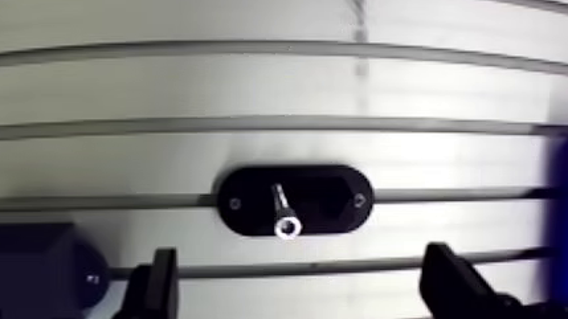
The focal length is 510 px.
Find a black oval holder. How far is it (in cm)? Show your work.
Location: (332, 200)
Endpoints: (215, 201), (374, 199)
Apparent size = √((374 - 215)² + (201 - 199)²) = 159 px
True size ≈ 10.5 cm
Distance = focal length × true size / apparent size = 510 × 10.5 / 159 = 33.7 cm
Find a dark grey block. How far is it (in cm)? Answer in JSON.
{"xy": [5, 294], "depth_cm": 27.0}
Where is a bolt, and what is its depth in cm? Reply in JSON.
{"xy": [281, 209], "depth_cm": 29.1}
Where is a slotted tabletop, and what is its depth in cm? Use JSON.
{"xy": [183, 73], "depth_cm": 31.7}
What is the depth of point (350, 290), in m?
0.351
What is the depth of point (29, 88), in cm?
31.6
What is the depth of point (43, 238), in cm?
29.4
